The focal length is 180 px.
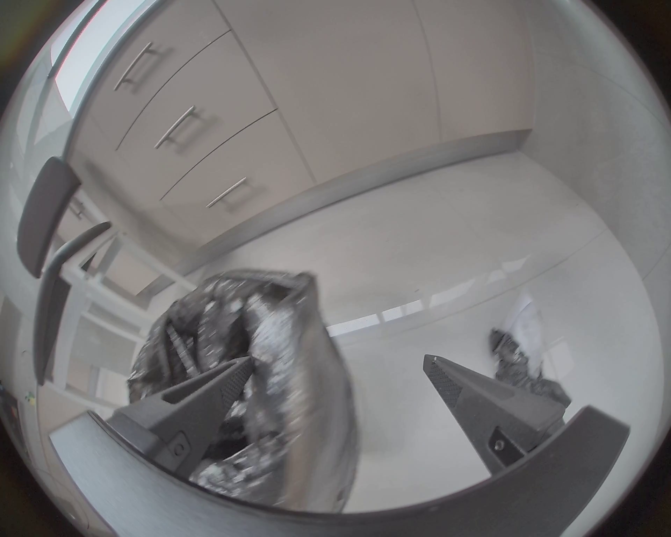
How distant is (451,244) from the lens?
356 mm

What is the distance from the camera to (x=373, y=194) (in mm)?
553

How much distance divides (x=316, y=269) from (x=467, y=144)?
62.8cm

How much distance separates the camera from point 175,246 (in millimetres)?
557

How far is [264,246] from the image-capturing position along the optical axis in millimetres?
607

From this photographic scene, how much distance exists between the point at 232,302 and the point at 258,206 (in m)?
0.463

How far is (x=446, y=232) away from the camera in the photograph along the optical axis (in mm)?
379

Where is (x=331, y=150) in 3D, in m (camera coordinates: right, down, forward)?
(-0.011, -0.299, 0.408)

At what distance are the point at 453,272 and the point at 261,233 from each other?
0.636m

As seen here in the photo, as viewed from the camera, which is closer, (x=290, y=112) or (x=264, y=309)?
(x=264, y=309)

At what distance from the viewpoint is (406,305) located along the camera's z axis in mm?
325

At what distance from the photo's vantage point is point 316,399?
0.260 ft

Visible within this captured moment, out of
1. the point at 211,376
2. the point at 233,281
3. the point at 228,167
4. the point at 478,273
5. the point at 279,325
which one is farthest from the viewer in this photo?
the point at 228,167

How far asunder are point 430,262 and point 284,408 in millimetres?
370

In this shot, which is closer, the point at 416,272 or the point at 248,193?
the point at 416,272

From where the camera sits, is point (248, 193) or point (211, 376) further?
point (248, 193)

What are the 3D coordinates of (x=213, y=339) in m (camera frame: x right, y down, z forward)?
(-0.106, 0.061, 0.132)

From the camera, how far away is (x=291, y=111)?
32.1 centimetres

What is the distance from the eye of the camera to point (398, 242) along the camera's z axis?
411 mm

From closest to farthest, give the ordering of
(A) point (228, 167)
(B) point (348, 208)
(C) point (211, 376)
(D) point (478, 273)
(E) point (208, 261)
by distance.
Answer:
(C) point (211, 376), (D) point (478, 273), (A) point (228, 167), (B) point (348, 208), (E) point (208, 261)

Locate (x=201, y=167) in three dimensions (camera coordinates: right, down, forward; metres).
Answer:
(-0.361, -0.272, 0.376)

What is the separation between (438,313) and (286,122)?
1.689 feet

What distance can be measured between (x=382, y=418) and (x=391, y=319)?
0.567 feet
